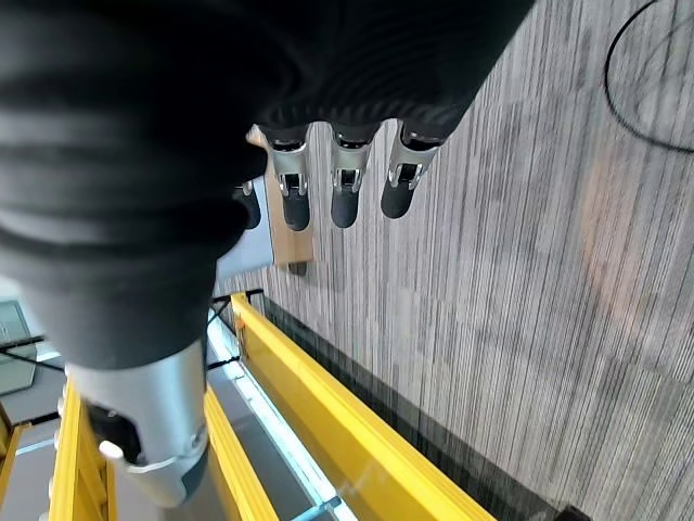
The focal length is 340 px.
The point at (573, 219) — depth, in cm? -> About 50.5 centimetres.
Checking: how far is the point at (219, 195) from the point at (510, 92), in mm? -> Looks like 618 millimetres.
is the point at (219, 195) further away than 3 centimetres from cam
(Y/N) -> Y.
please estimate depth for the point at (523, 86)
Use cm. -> About 51.2 centimetres.
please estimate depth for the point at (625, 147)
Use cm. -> Somewhere near 43.7 centimetres.
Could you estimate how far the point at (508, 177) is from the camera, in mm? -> 566 millimetres or so.
